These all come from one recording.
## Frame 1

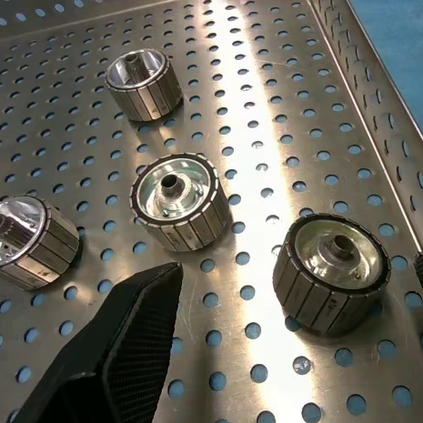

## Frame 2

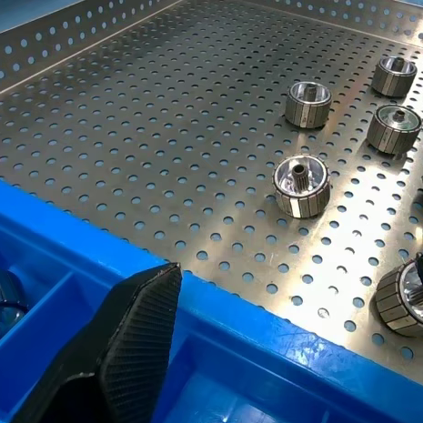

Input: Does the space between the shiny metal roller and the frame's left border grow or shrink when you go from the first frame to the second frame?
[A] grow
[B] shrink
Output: [A] grow
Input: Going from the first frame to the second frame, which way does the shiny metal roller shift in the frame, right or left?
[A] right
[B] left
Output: [A] right
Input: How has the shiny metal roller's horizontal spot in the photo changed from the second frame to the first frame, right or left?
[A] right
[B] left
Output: [B] left
